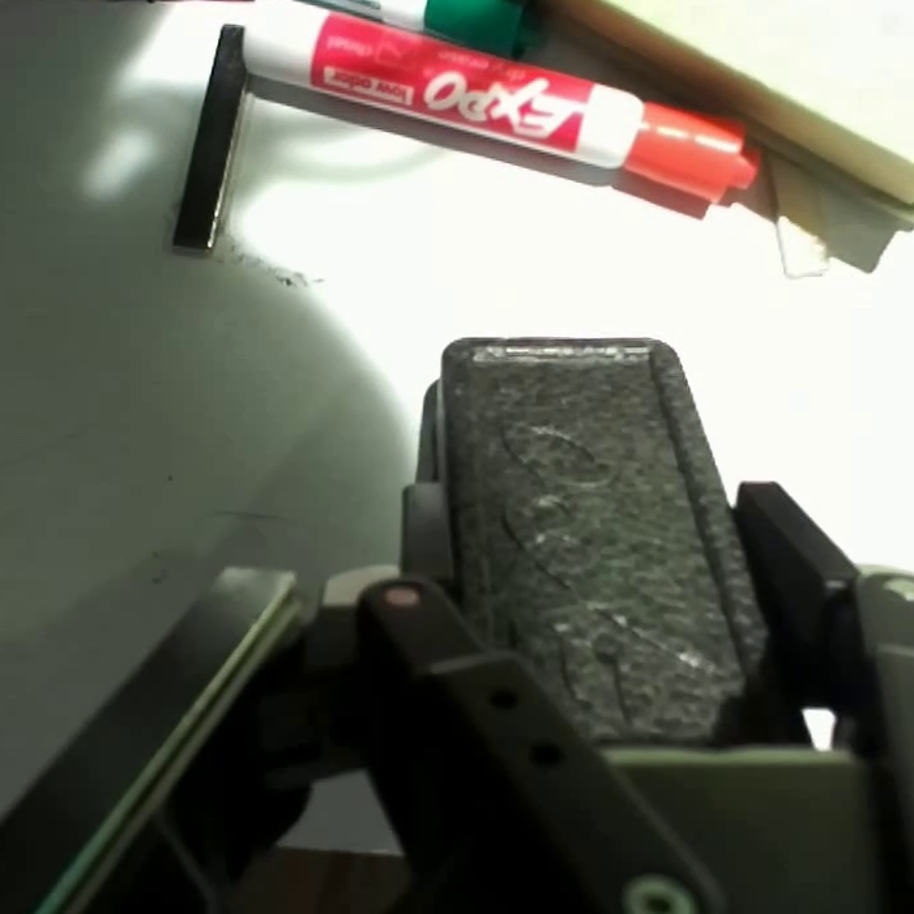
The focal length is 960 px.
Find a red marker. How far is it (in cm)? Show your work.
Location: (499, 98)
Opposite edges: (245, 29), (748, 167)
Size in the image = √((748 - 245)² + (167 - 29)²) = 522 px
Physical size ≈ 12.0 cm
Depth = focal length · physical size / size in the image = 960 · 12.0 / 522 = 22.1 cm
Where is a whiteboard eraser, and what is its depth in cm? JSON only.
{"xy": [571, 445], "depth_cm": 16.7}
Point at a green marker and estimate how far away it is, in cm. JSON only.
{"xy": [477, 12], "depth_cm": 21.4}
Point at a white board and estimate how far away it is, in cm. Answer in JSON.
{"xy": [55, 537], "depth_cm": 22.8}
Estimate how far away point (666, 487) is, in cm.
16.2
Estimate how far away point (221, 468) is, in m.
0.23
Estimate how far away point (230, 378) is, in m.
0.23
